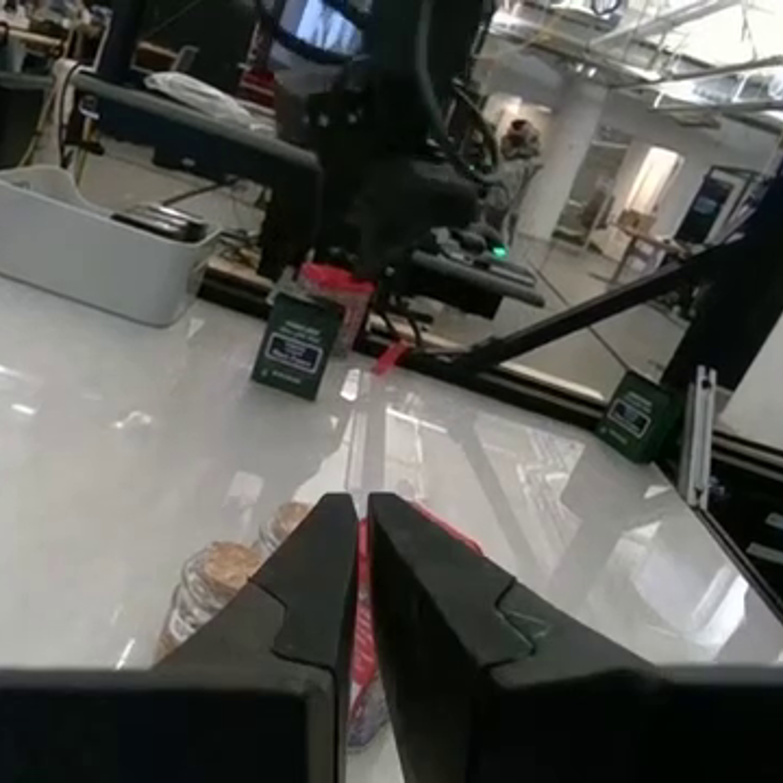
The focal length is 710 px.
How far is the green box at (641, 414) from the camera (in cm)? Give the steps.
Physical span ~ 7.6 cm
Opposite edges: (623, 454), (656, 385)
Span in pixels = sqrt((656 - 623)**2 + (454 - 385)**2) = 76 px
Depth = focal length * physical span / span in pixels = 710 * 7.6 / 76 = 71.0 cm
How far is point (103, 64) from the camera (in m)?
1.062
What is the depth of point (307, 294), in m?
0.657
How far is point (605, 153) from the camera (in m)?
4.060
